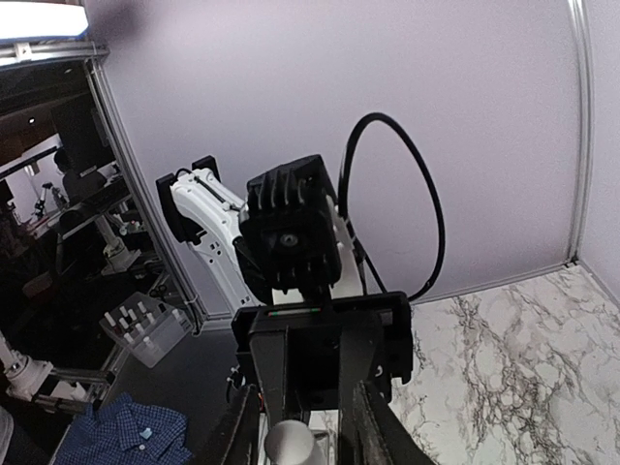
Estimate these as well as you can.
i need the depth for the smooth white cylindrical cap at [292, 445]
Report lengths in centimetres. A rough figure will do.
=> around 8 cm
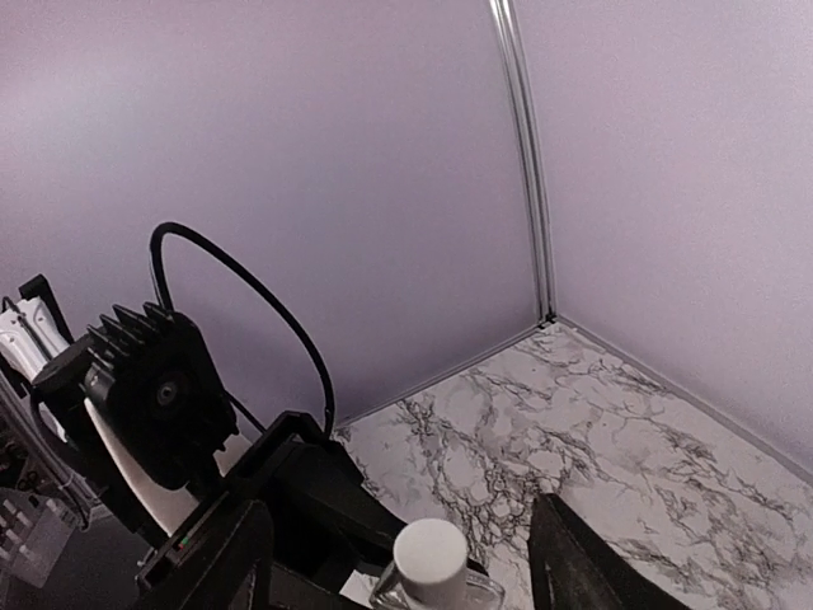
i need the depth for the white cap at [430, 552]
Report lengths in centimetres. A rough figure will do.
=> around 8 cm
